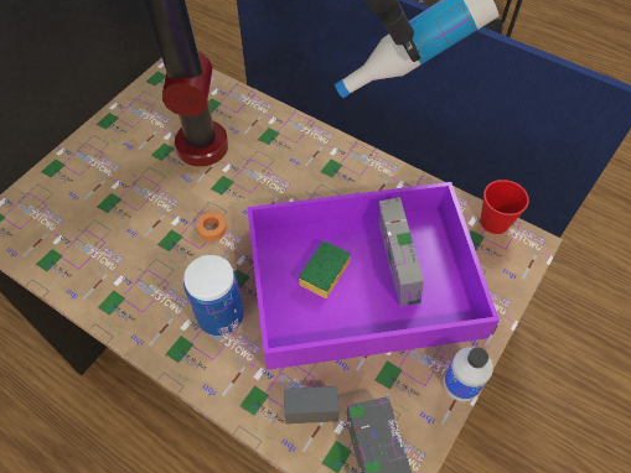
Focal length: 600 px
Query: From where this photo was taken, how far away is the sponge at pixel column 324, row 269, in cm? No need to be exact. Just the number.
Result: 110
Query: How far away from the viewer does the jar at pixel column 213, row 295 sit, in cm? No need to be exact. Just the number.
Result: 95
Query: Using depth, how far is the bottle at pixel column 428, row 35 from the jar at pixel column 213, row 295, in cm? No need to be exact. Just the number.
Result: 57
